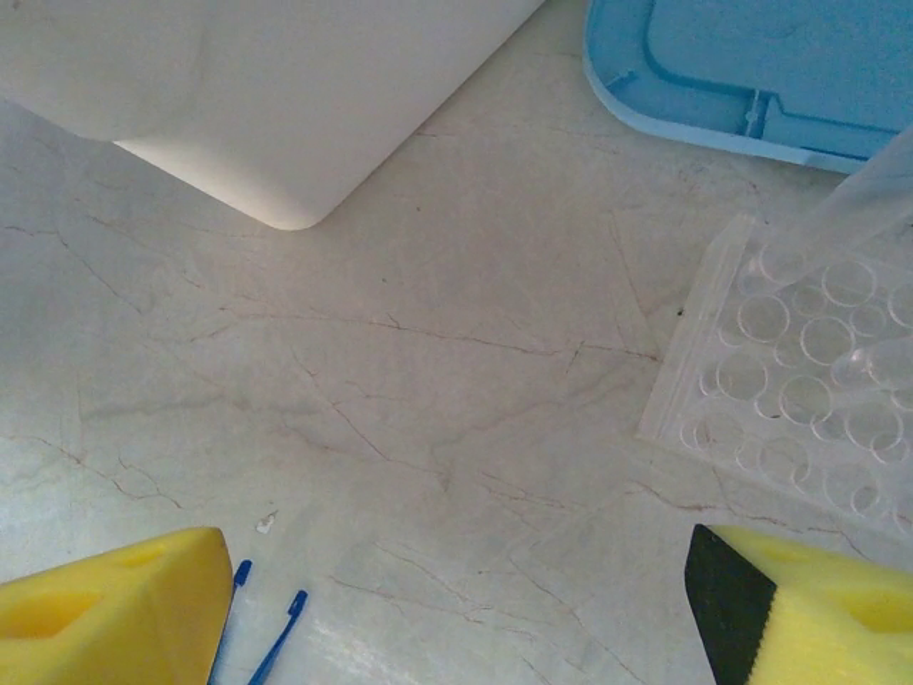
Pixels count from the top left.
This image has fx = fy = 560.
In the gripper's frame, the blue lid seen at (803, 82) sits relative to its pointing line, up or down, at 69 mm up.
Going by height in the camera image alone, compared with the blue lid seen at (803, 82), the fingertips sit lower.
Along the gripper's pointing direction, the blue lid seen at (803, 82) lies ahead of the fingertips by 156 mm.
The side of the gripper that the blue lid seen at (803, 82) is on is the right.
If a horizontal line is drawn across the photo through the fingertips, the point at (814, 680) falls below it.
